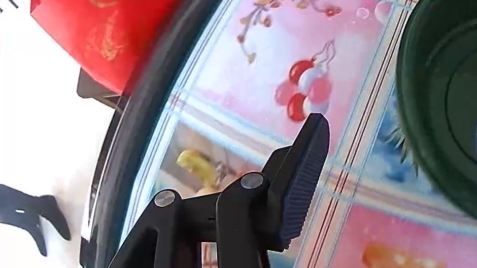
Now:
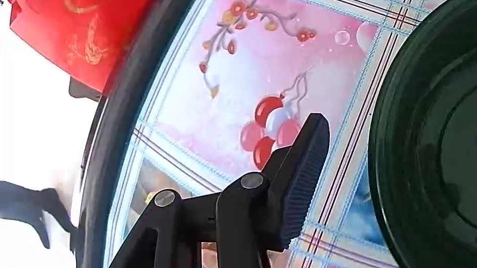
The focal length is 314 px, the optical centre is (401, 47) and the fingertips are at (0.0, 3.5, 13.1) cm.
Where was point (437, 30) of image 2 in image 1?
[433, 4]
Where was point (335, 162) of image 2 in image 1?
[359, 113]
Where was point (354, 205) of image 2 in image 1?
[377, 147]
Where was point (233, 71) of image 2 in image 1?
[269, 41]
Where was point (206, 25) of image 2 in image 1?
[243, 5]
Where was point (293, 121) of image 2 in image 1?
[323, 80]
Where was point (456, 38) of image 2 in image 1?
[453, 12]
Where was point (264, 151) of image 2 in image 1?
[296, 106]
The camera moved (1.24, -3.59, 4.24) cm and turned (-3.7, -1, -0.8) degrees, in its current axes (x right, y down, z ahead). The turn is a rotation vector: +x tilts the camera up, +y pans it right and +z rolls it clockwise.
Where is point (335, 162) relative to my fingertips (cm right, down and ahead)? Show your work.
Same point in image 1: (359, 113)
Lens distortion: too large to triangulate
Depth by eye ≈ 16.5 cm
Right of the camera ≈ -3.7 cm
Down from the camera ≈ 6.5 cm
Offset = (right, down, depth) − fingertips = (-3.7, 6.5, 16.5) − (0.0, 3.5, 13.1) = (-3.7, 3.0, 3.4) cm
Between the fingers? no
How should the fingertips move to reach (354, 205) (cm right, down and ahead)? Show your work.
Same point in image 1: (377, 147)
Lens distortion: too large to triangulate
Depth by eye ≈ 15.7 cm
Right of the camera ≈ -2.6 cm
Down from the camera ≈ 8.8 cm
Offset = (right, down, depth) − fingertips = (-2.6, 8.8, 15.7) − (0.0, 3.5, 13.1) = (-2.6, 5.3, 2.6) cm
Between the fingers? no
